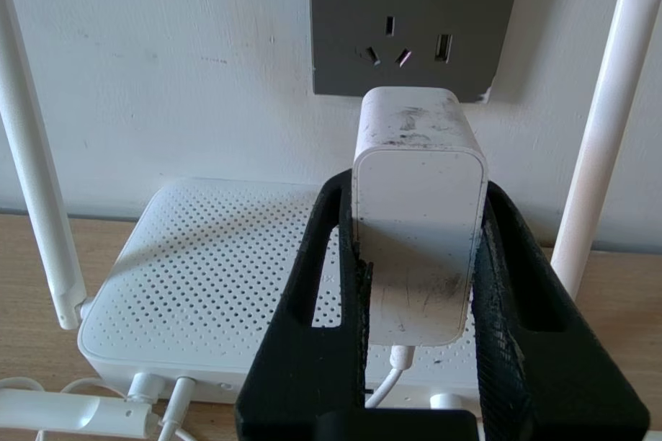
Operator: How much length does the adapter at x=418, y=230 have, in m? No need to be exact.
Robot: 0.07 metres
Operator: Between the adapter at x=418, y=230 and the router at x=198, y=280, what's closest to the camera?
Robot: the adapter
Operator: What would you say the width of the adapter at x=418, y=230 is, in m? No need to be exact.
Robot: 0.03 metres
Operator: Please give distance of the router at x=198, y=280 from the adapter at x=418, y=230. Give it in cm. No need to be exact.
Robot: 17 centimetres
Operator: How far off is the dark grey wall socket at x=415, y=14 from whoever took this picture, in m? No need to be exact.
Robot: 0.21 metres
